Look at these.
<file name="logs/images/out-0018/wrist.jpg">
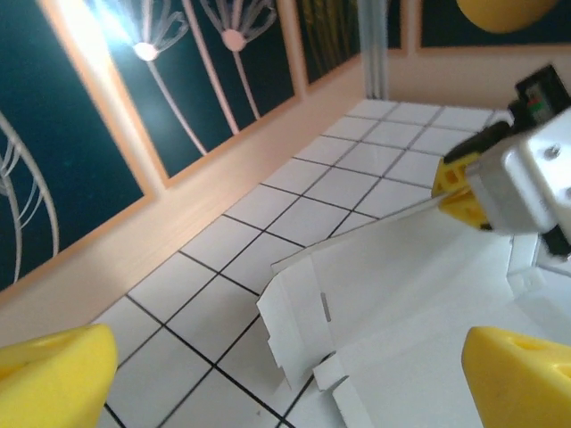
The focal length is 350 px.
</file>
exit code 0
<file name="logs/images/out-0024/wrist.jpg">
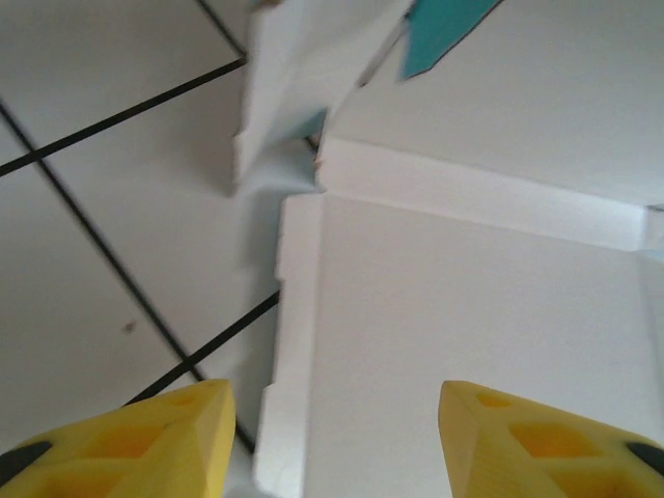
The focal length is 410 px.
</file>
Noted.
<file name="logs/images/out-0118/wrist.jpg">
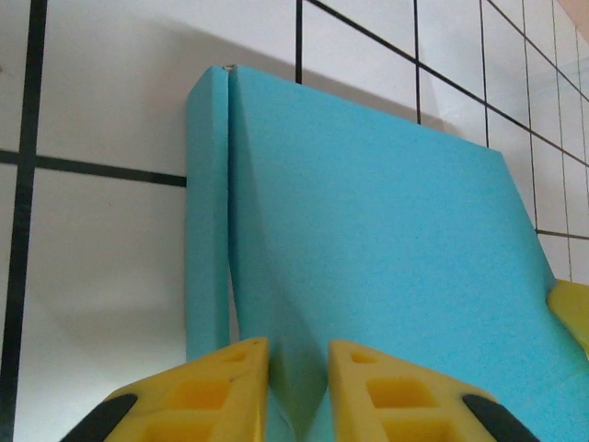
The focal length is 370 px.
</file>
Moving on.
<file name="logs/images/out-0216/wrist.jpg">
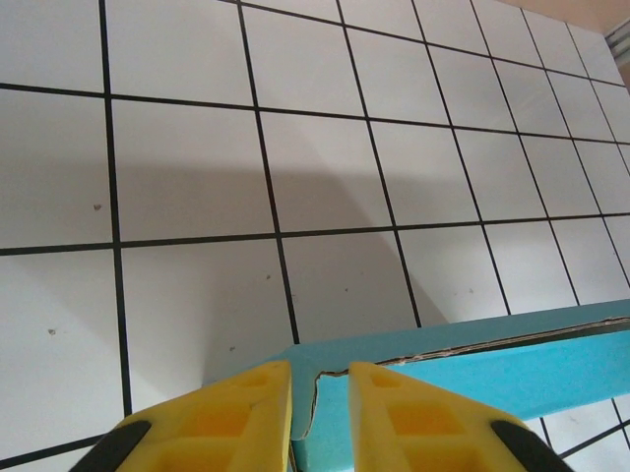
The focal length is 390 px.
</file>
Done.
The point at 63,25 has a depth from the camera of 249 mm.
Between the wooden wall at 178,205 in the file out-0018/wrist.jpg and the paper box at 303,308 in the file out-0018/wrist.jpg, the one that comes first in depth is the paper box.
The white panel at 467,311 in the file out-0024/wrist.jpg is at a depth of 195 mm.
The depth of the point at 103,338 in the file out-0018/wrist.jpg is 89 mm.
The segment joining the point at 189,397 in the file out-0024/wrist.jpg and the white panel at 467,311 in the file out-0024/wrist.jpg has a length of 147 mm.
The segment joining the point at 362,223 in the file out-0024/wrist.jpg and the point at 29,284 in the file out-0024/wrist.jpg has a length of 133 mm.
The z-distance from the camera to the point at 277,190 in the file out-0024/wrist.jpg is 183 mm.
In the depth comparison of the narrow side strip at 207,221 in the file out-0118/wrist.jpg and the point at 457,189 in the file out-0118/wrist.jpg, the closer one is the narrow side strip at 207,221 in the file out-0118/wrist.jpg.
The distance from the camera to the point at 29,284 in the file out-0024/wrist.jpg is 145 mm.
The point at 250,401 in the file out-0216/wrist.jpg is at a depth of 71 mm.
